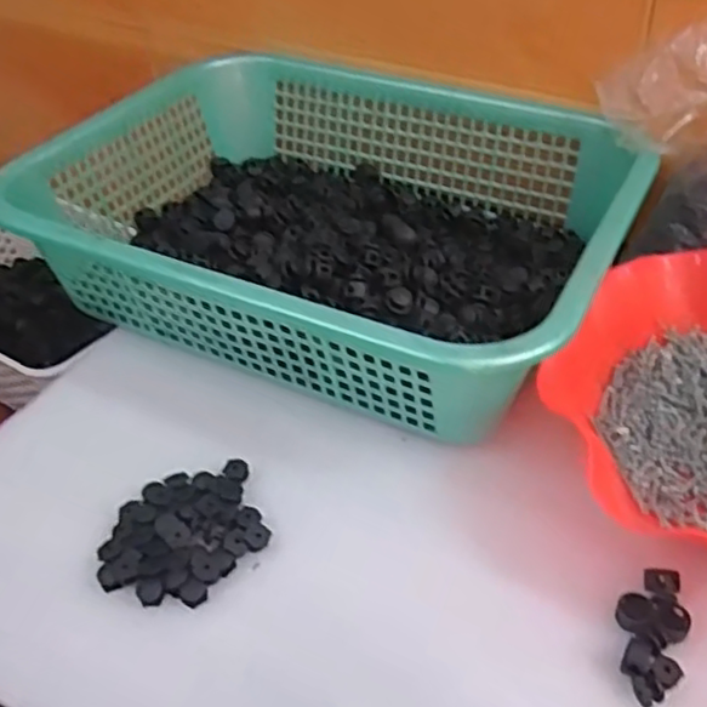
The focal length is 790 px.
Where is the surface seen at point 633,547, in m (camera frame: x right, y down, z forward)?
(0.145, 0.101, 0.404)

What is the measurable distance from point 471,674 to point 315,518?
114 millimetres

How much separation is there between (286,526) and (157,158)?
35.0cm

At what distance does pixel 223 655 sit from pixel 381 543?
97mm

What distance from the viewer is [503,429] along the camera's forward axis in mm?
481

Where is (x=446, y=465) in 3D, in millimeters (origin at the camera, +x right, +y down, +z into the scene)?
(55, 65, 462)

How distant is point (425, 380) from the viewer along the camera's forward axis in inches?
16.38

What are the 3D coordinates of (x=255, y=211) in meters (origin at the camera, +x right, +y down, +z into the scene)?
(-0.072, -0.104, 0.578)

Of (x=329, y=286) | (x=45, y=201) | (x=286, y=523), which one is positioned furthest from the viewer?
(x=45, y=201)

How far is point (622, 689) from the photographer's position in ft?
1.165

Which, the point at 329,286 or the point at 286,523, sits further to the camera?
the point at 329,286

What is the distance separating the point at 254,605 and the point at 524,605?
13.6 cm

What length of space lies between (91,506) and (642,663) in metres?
0.292

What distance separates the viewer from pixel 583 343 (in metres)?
0.458

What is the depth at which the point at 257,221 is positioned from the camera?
0.575 m

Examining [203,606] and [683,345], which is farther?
[683,345]

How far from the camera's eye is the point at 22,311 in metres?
0.815

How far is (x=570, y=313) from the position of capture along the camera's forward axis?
0.394m

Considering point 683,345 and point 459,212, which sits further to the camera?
point 459,212

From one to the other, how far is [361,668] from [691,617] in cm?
16.1

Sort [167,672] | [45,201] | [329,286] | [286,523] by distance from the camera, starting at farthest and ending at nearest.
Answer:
[45,201] > [329,286] > [286,523] > [167,672]

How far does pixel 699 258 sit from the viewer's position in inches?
19.06

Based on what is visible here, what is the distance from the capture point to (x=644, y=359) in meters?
0.473
